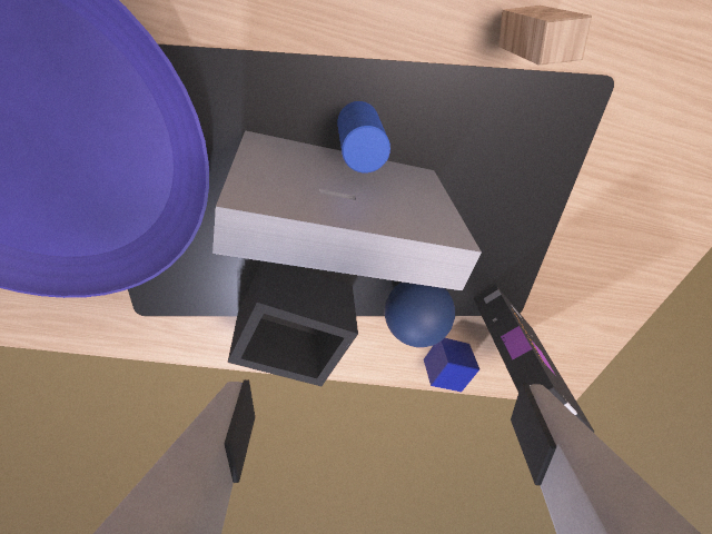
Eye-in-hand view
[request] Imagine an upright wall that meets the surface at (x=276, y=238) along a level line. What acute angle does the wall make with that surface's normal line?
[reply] about 0 degrees
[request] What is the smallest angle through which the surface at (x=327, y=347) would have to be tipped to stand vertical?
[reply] about 0 degrees
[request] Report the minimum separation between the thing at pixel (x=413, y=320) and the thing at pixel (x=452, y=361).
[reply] about 39 mm
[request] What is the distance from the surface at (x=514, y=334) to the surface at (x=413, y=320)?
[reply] about 81 mm
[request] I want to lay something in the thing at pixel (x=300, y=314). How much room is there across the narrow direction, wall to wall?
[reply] about 50 mm
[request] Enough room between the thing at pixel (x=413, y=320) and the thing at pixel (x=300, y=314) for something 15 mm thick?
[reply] yes
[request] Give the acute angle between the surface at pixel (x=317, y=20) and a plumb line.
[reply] about 90 degrees
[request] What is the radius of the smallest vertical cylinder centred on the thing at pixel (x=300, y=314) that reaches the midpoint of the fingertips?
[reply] about 135 mm
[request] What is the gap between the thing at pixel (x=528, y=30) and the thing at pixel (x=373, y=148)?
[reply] about 83 mm
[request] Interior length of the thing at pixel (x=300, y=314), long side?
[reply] about 63 mm
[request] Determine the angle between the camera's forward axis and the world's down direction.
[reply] about 36 degrees
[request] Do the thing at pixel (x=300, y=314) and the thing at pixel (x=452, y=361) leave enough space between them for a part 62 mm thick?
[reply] yes
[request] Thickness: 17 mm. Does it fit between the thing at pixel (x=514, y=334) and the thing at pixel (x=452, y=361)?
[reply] yes
